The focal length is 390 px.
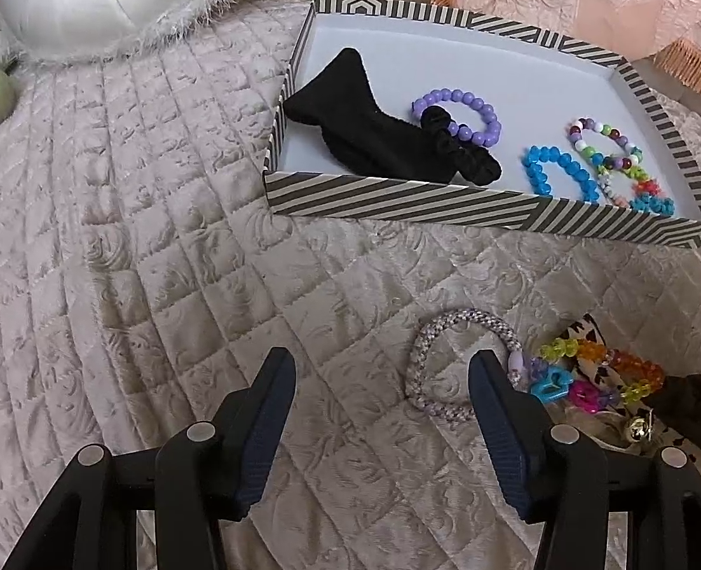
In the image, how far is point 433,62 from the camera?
0.949ft

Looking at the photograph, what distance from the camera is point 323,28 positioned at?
0.30 m

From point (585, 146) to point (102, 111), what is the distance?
389 millimetres

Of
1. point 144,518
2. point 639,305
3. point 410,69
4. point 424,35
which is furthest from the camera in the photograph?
point 424,35

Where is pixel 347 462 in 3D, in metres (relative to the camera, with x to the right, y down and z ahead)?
(-0.002, 0.075, 0.155)

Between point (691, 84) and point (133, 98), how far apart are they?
60.3cm

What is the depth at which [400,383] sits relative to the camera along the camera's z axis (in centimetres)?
17.3

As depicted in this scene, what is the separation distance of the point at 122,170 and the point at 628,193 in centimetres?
36.7

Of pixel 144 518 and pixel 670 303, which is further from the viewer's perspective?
pixel 670 303

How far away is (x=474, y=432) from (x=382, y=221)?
12.2 cm

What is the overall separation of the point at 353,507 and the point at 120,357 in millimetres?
129

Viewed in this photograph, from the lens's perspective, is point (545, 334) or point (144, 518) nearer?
point (144, 518)

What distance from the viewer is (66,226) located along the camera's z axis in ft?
0.66

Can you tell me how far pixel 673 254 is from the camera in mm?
221

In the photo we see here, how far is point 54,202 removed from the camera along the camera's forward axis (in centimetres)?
21.1

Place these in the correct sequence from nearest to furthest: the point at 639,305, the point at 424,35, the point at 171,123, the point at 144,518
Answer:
the point at 144,518
the point at 639,305
the point at 171,123
the point at 424,35

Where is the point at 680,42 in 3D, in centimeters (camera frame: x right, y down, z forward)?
(37.6, -27.8, 26.2)

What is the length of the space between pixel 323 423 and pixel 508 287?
120 millimetres

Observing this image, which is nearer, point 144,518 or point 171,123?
point 144,518

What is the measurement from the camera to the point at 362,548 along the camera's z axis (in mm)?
137

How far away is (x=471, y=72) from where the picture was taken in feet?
0.94

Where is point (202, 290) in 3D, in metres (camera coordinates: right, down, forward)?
(-0.076, 0.003, 0.192)

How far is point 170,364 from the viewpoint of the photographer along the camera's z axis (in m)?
0.17
